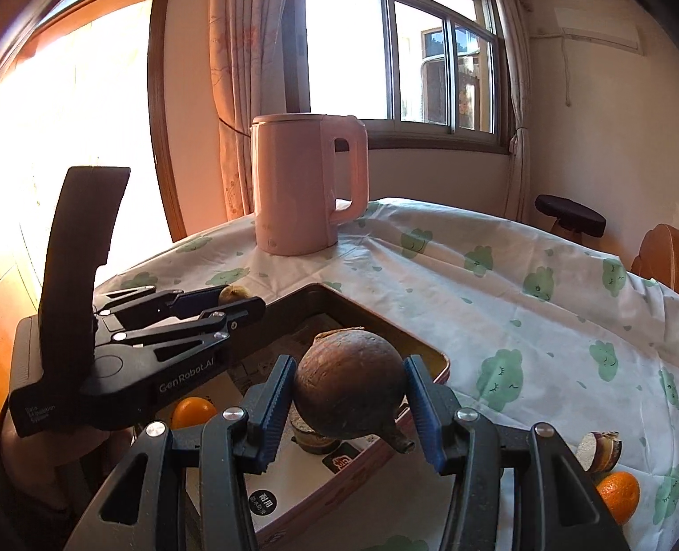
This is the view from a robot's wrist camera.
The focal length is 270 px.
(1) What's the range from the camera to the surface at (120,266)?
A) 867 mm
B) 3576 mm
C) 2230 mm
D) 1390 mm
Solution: A
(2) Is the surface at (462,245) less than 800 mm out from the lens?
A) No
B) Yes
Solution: B
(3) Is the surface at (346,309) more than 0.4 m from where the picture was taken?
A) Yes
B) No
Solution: B
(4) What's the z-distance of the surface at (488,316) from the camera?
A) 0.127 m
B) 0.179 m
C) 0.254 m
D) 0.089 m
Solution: C
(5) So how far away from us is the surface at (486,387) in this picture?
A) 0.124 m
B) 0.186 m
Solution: B
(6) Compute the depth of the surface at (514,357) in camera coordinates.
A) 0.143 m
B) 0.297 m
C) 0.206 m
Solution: C
